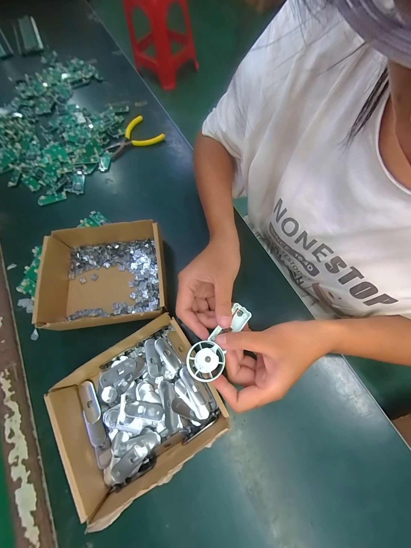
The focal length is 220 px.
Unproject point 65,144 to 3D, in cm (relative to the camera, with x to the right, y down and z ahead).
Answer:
(-28.4, -26.3, 43.7)

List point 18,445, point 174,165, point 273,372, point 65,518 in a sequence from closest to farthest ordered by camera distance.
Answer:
point 273,372
point 65,518
point 18,445
point 174,165

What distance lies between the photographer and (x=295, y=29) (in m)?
0.20

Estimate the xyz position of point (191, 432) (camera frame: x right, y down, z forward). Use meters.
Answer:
(-0.017, 0.192, 0.261)

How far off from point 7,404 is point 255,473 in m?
0.33

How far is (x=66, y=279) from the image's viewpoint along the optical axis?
342mm

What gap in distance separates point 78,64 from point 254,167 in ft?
1.94

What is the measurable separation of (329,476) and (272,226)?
0.32 metres

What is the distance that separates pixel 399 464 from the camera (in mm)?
251

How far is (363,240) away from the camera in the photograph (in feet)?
0.75

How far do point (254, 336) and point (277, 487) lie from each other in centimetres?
18.2

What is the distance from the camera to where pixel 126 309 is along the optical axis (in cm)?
32.2

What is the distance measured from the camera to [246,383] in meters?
0.24

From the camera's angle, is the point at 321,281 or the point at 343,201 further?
the point at 321,281

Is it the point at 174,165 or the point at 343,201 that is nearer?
the point at 343,201

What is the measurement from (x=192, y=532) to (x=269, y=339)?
230 mm

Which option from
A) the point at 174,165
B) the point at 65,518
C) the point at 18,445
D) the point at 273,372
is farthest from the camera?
the point at 174,165

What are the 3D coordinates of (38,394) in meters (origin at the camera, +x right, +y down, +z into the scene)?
(-0.225, 0.162, 0.290)

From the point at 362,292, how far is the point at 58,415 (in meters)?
0.38

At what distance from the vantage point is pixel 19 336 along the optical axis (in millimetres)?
319

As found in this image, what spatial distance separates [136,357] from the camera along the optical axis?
0.30 meters

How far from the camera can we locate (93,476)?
0.767ft

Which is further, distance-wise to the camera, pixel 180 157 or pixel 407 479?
pixel 180 157
